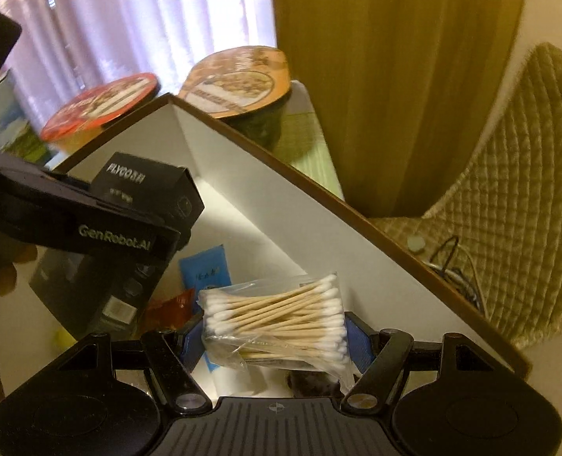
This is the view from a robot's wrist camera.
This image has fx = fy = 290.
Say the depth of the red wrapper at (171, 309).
About 22.8 centimetres
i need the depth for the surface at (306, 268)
About 24.9 centimetres
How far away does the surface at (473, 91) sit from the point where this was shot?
About 49.2 centimetres
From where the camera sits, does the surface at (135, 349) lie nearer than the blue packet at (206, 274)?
Yes
